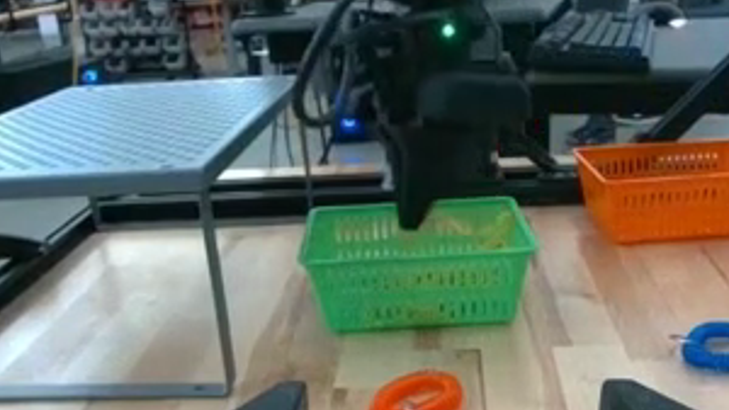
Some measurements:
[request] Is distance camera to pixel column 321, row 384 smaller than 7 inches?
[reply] No
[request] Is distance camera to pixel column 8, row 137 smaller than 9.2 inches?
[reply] No
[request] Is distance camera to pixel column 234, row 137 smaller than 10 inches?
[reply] No
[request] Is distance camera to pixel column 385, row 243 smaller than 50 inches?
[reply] Yes
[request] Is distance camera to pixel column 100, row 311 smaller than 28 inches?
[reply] Yes
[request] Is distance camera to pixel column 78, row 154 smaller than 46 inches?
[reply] Yes
